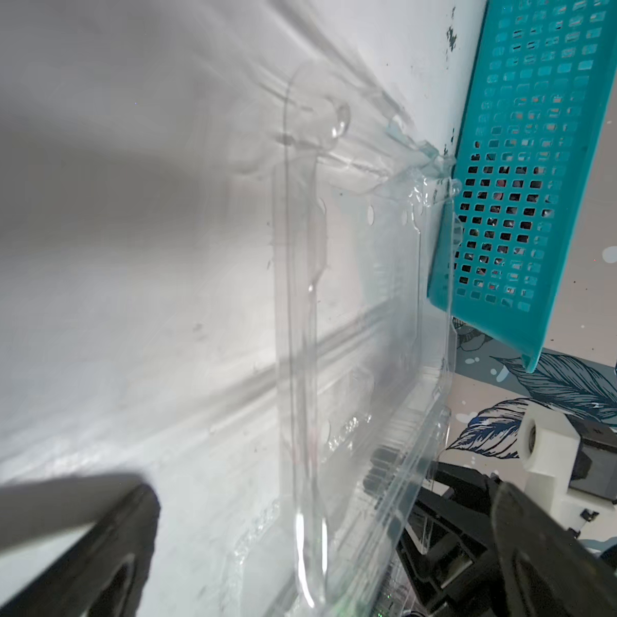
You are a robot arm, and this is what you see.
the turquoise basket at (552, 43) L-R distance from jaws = 186 millimetres right
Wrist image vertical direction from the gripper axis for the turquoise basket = up
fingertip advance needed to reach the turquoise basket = 275 millimetres
